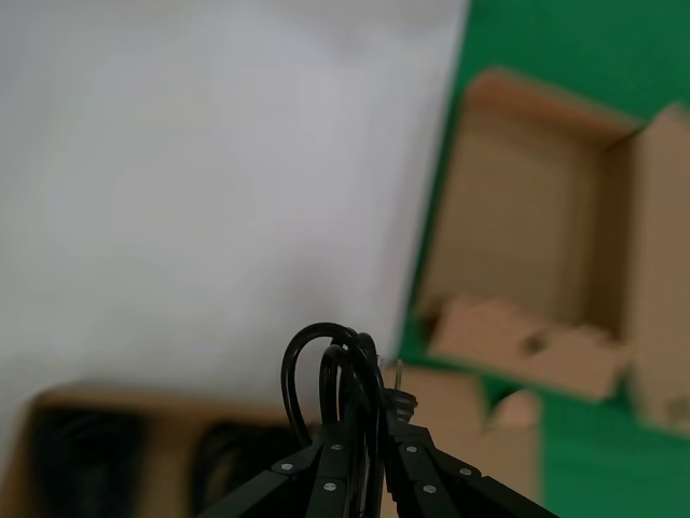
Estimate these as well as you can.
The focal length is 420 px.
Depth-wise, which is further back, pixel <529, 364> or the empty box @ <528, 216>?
empty box @ <528, 216>
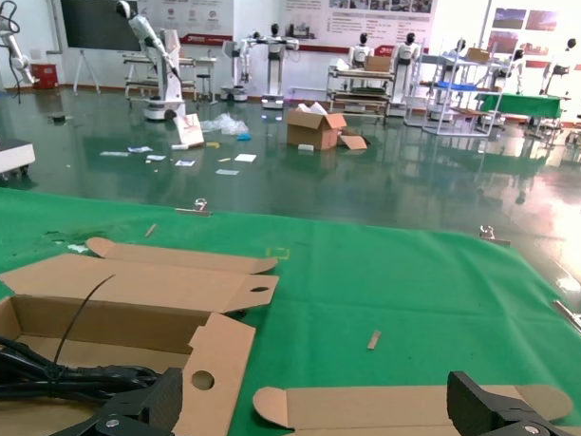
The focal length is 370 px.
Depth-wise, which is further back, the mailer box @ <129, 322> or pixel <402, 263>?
pixel <402, 263>
